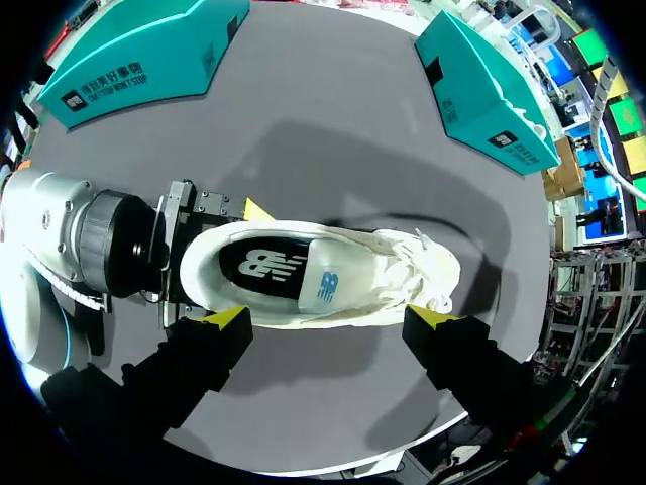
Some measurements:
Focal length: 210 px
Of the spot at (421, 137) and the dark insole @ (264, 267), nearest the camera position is the dark insole @ (264, 267).
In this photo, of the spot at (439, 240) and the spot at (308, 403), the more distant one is the spot at (439, 240).
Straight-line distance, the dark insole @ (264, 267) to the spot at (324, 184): one hundred twenty-two millimetres.
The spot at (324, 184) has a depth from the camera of two hundred fifty millimetres.
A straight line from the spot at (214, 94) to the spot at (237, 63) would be seventy-four millimetres long.
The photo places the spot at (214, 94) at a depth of two hundred twenty-three millimetres.
